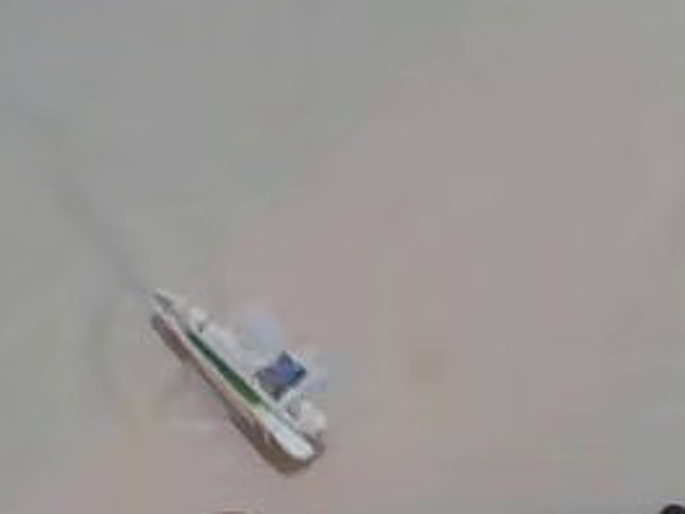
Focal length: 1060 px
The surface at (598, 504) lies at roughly 49.5cm from the camera.
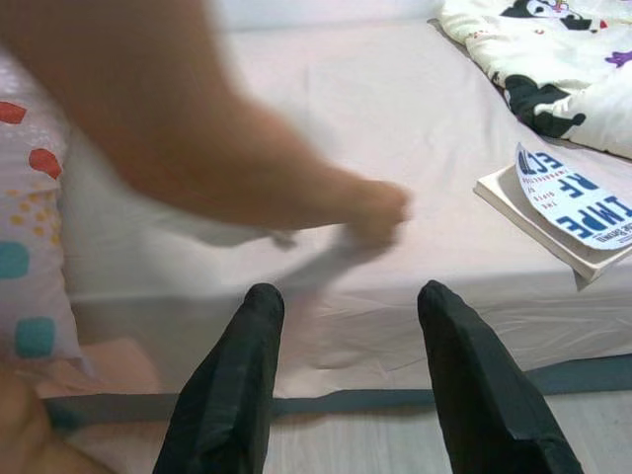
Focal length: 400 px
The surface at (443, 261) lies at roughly 52.0cm from the camera.
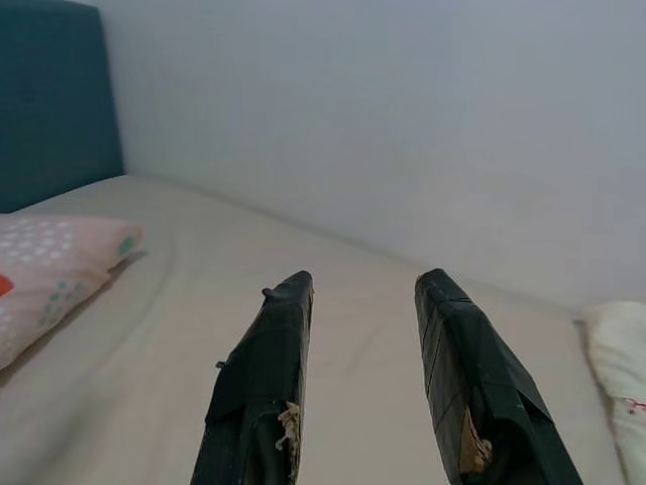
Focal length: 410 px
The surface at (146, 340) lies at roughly 62.9cm from the camera.
